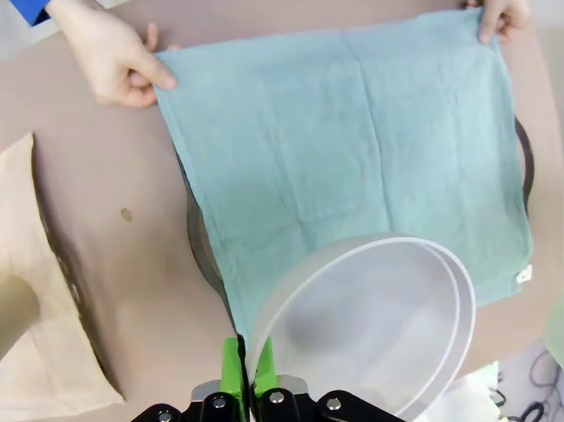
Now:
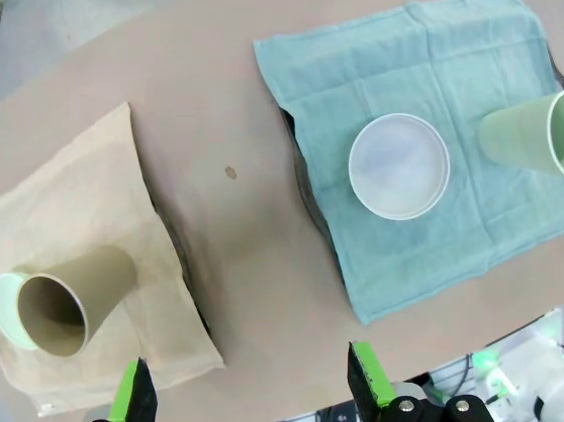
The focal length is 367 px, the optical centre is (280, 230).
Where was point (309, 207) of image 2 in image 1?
[201, 265]
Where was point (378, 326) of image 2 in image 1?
hidden
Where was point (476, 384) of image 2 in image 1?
out of view
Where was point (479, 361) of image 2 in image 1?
hidden
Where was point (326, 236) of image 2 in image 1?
[221, 295]
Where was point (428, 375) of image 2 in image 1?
hidden
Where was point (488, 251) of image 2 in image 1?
hidden
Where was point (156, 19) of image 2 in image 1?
[65, 40]
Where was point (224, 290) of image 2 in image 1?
[122, 332]
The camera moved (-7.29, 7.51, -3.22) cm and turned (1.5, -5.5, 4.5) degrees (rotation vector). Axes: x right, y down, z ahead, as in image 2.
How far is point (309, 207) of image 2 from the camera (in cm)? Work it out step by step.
Same point in image 1: (201, 265)
Lens distortion: small
With the camera's turn undone = (201, 265) rotated by (-1.5, 5.5, -4.5) degrees = (240, 279)
Parallax in y = 279 - 207 = 72 px
Pixels from centre = 279 - 230 = 49 px
Depth = (focal length * move down - pixels from centre * move ahead) / parallax = (367 * 7.51 - 49 * (-3.22)) / 72 = (2756.17 - (-157.78)) / 72 = 2913.95 / 72 = 40.5 cm
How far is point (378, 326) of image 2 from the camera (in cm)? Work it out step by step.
Same point in image 1: hidden, so can't triangulate
Estimated depth ~ 46.9 cm
